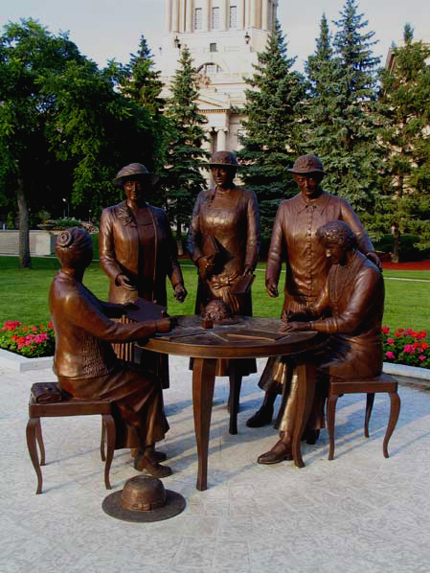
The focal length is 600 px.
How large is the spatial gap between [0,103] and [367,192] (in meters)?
17.1

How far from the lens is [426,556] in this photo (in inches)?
127

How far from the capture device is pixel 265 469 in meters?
4.47

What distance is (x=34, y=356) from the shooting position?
7.86 m

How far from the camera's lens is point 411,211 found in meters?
29.6

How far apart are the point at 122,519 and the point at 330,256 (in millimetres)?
2381

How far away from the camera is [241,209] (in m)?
5.58

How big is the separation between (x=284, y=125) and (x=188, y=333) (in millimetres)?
29270

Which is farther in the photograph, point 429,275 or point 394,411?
point 429,275

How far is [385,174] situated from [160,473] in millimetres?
28927

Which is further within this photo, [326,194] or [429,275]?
[429,275]

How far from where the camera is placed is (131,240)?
520 centimetres

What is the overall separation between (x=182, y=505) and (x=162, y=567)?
0.73m

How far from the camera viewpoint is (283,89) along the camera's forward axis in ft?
104

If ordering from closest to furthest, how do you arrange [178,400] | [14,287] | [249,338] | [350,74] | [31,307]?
[249,338] < [178,400] < [31,307] < [14,287] < [350,74]

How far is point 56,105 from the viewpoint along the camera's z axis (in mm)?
22052

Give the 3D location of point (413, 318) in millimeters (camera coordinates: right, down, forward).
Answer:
(3932, 636, 11802)

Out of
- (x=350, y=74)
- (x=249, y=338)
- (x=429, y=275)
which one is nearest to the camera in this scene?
(x=249, y=338)

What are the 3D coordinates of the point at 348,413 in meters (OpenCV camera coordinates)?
(1.32, 1.26, 5.90)

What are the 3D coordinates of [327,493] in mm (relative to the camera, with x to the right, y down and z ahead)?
(757, 1400, 4019)

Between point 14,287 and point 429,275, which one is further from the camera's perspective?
point 429,275

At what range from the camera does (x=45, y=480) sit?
13.8 feet

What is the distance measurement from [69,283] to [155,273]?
61.2 inches
